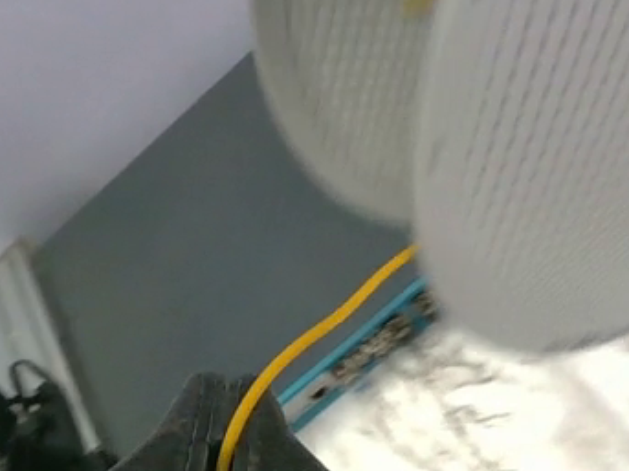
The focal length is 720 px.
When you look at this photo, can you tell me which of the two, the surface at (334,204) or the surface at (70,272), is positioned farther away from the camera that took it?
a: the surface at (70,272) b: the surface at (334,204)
a
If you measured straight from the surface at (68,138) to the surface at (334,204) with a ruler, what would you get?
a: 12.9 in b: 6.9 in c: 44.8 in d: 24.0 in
a
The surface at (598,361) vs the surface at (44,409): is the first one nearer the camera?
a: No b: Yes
b
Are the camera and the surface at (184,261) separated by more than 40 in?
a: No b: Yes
a
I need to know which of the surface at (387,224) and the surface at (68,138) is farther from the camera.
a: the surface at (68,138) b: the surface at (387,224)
a
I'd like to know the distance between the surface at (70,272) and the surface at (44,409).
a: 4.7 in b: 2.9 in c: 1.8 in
a
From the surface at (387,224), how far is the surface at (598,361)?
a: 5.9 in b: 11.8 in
a
